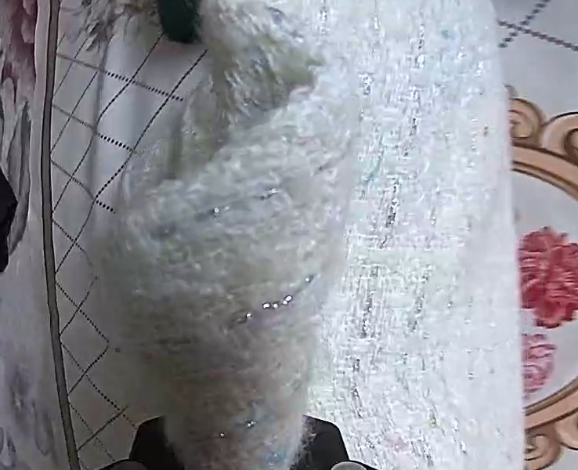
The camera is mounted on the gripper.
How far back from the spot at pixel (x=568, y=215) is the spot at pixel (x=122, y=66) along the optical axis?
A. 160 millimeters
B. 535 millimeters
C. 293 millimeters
A
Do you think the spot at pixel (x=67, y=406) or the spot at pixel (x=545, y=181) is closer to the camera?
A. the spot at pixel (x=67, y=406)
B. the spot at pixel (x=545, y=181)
B
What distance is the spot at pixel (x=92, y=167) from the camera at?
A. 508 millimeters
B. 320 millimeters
B
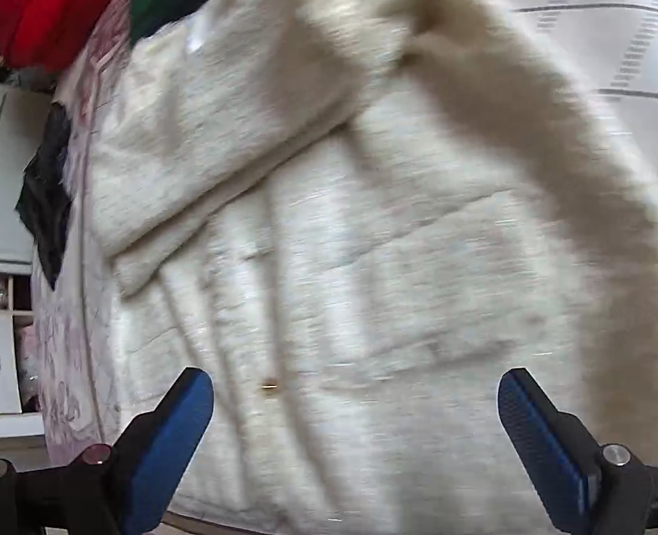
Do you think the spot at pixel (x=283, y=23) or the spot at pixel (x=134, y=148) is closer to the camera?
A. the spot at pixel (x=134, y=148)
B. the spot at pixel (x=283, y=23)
B
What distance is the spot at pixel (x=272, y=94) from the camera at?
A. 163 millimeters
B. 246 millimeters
B
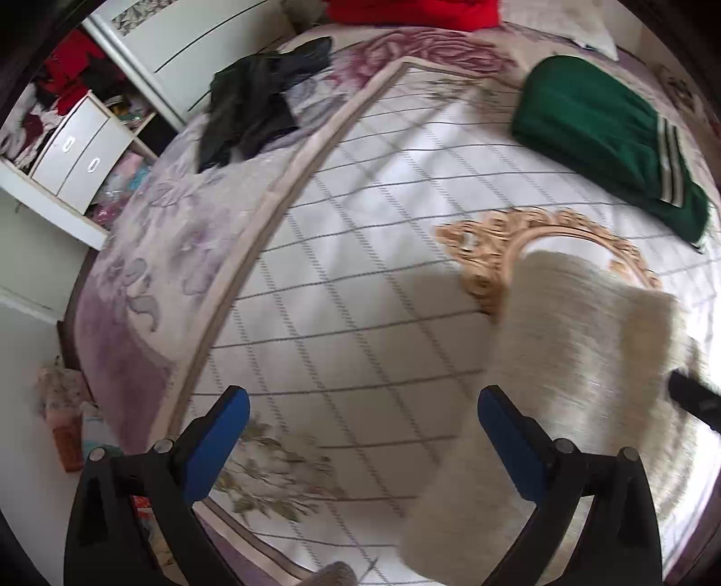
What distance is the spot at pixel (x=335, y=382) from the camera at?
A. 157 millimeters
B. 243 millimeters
B
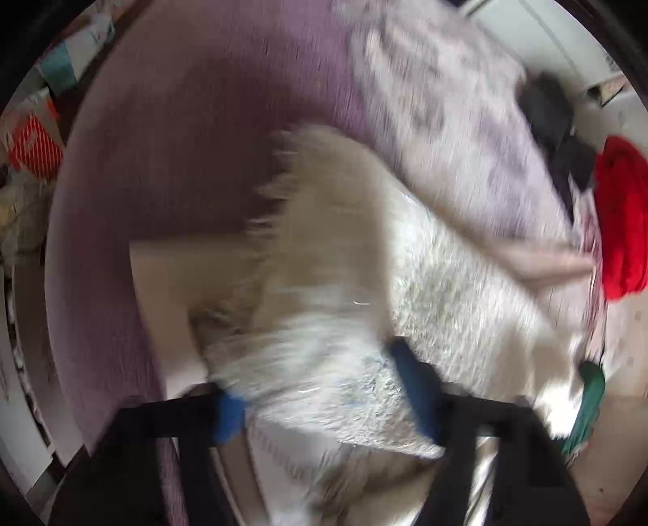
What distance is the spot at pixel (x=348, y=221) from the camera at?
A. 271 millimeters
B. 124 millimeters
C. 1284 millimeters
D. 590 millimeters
B
